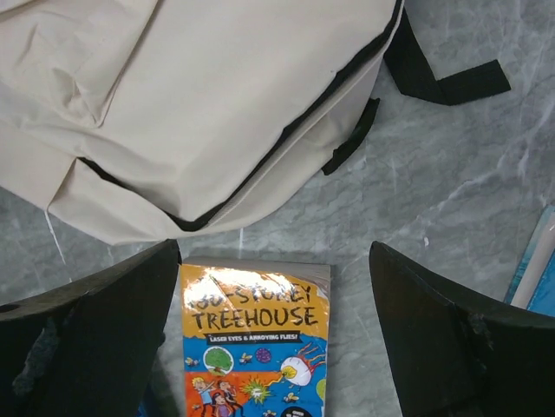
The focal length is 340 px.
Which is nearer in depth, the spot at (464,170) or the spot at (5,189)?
spot at (464,170)

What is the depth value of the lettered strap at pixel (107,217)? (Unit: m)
Can't see any lettered strap

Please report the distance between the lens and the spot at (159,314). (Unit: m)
0.128

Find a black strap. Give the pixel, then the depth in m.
(442,82), 0.255 meters

